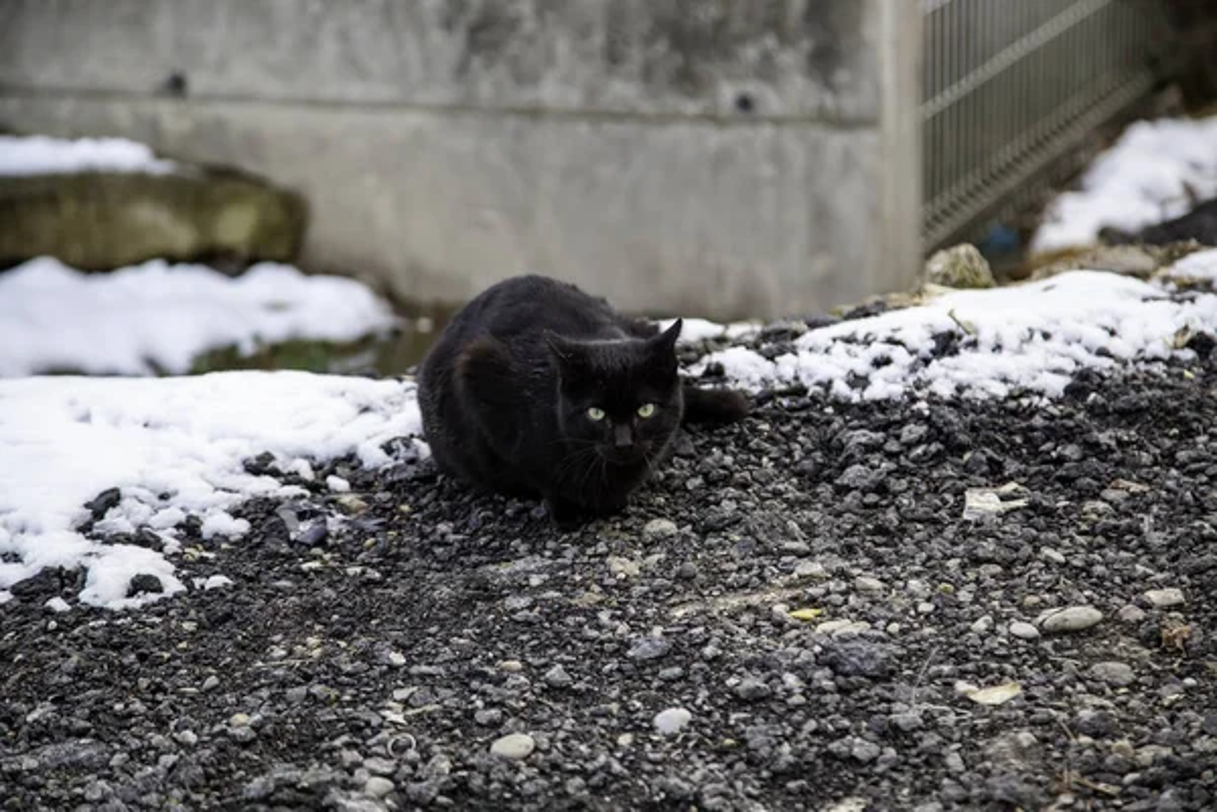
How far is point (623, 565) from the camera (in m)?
3.94
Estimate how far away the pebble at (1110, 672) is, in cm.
329.3
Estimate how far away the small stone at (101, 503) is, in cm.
437.5
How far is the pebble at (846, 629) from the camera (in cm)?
355.7
